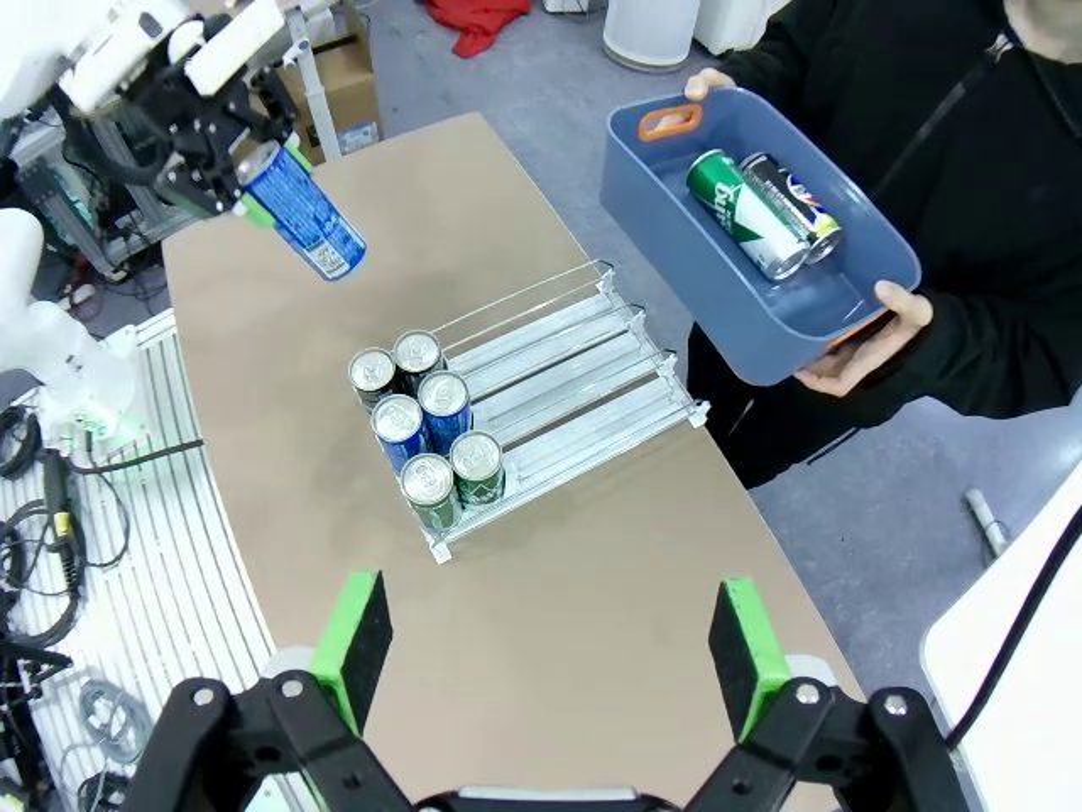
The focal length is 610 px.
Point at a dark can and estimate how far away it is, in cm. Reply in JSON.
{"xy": [475, 452], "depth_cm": 59.0}
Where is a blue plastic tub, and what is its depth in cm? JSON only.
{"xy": [771, 329], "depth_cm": 43.3}
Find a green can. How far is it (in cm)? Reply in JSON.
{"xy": [746, 215], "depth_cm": 50.5}
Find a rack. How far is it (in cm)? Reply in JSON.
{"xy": [568, 379], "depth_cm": 77.8}
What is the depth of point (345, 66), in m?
1.771
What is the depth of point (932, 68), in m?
0.401
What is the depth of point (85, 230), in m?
1.530
